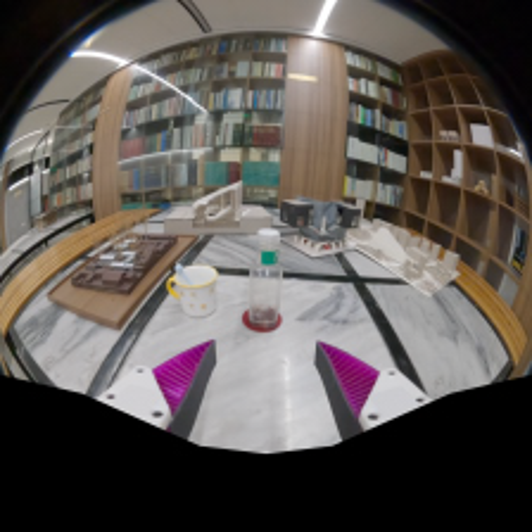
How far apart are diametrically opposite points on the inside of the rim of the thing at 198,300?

89 mm

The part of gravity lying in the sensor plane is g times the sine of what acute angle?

64 deg

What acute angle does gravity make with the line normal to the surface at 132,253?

4 deg

